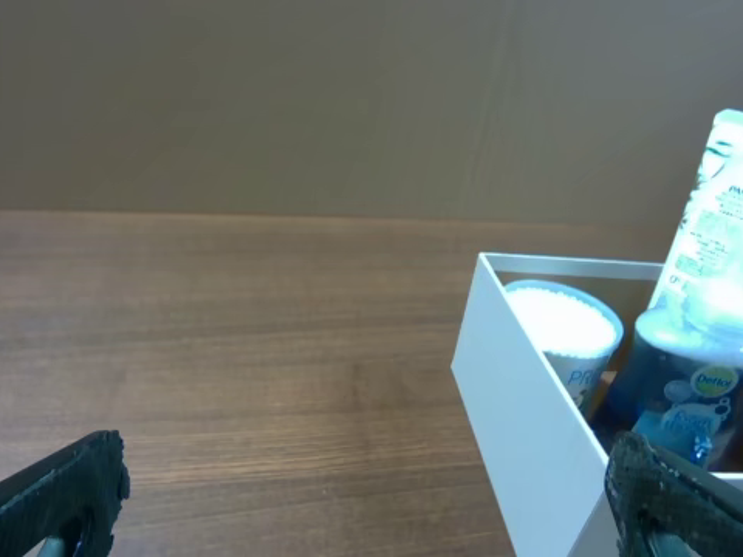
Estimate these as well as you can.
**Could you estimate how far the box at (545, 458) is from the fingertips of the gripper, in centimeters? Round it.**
18 centimeters, roughly.

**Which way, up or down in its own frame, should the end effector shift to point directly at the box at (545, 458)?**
It's down in the gripper's frame.

